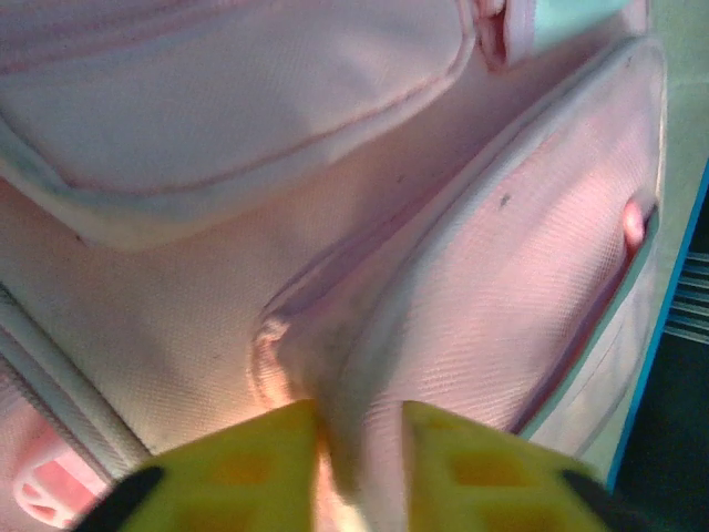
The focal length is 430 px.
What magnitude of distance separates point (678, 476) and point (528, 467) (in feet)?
2.255

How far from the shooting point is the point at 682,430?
0.571 m

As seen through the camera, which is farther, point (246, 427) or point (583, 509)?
point (246, 427)

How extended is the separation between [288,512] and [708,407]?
2.321ft

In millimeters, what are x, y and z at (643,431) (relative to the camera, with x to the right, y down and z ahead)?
(406, 234, 600)

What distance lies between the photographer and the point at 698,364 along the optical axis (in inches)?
22.67

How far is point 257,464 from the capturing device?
0.070 metres

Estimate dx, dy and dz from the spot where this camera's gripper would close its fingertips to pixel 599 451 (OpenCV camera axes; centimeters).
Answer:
(30.0, 19.4, 43.1)

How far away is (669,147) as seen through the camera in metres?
0.478

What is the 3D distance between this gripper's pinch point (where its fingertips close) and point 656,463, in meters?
0.680

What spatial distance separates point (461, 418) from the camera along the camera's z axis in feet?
0.261

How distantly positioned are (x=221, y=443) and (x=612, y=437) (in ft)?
2.016

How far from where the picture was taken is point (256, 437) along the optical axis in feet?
0.239

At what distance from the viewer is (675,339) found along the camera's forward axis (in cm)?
60.1

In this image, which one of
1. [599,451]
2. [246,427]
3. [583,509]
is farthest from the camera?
[599,451]

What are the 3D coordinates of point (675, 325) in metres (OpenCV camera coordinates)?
(0.455, 0.085, 0.605)

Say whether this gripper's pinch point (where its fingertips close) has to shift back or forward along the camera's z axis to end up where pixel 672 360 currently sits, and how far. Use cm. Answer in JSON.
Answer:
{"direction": "forward", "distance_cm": 50.4}

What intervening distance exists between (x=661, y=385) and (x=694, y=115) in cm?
35.9

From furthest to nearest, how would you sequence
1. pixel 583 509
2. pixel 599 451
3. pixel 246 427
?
pixel 599 451 → pixel 246 427 → pixel 583 509

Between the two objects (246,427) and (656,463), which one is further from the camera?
(656,463)

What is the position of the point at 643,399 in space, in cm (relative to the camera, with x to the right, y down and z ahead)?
(41.2, 19.1, 60.9)

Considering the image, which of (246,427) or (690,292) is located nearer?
(246,427)

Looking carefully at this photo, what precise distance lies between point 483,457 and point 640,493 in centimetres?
69.5

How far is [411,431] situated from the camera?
0.075 metres

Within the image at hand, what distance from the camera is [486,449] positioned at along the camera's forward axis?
0.070 metres

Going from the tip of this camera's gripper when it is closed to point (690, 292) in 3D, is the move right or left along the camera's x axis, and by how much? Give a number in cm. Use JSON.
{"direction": "right", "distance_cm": 47.2}

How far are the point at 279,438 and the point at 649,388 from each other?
70.4 centimetres
